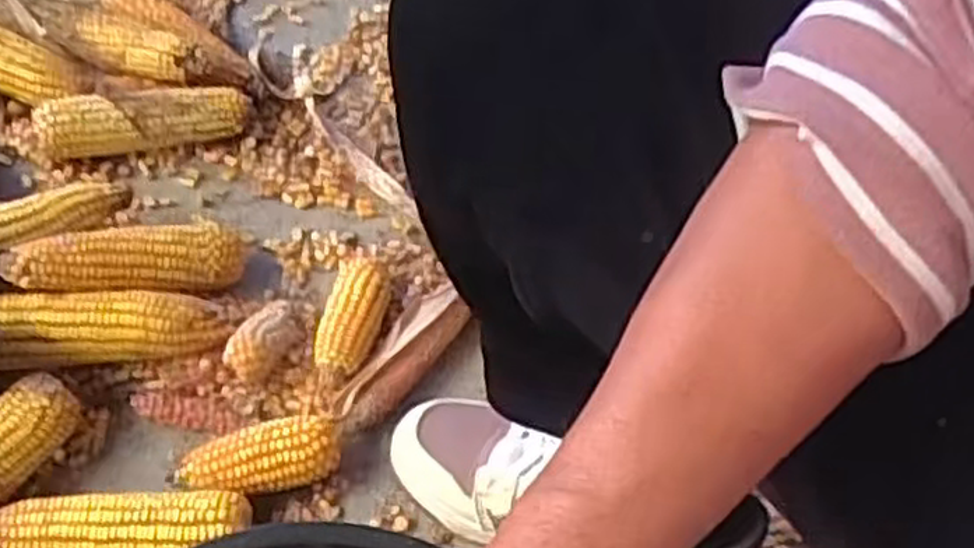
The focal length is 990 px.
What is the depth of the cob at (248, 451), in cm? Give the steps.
Endpoints: (176, 478), (342, 442)
Actual size ≈ 11.3 cm
Size in the image = √((342 - 176)² + (478 - 442)²) = 170 px
Depth = focal length × actual size / size in the image = 990 × 11.3 / 170 = 65.8 cm
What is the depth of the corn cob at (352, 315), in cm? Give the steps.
Endpoints: (374, 256), (332, 374)
Actual size ≈ 9.0 cm
Size in the image = √((374 - 332)² + (374 - 256)²) = 125 px
Depth = focal length × actual size / size in the image = 990 × 9.0 / 125 = 71.3 cm
